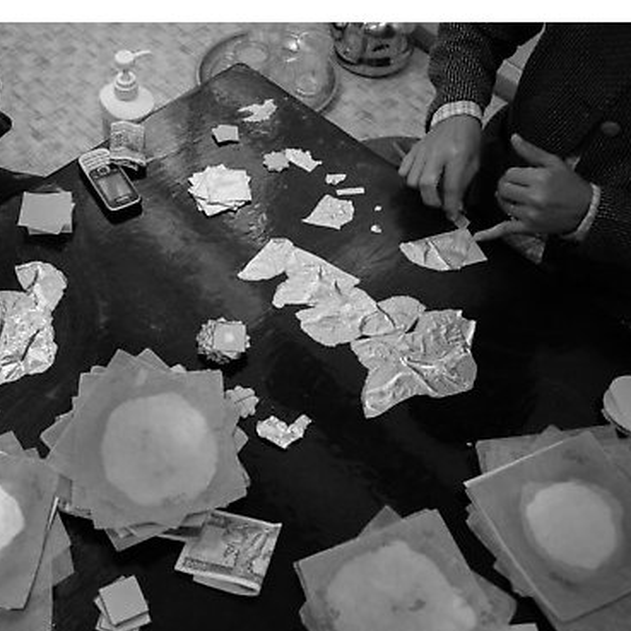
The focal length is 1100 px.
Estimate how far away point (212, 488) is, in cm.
121.5
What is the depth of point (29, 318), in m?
1.347
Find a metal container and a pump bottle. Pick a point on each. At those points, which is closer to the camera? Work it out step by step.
Metal container: at (373, 47), depth ≈ 222.9 cm
Pump bottle: at (125, 93), depth ≈ 170.4 cm
Compare the depths: 170.4 < 222.9
Closer to the camera: pump bottle
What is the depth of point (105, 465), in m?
1.227
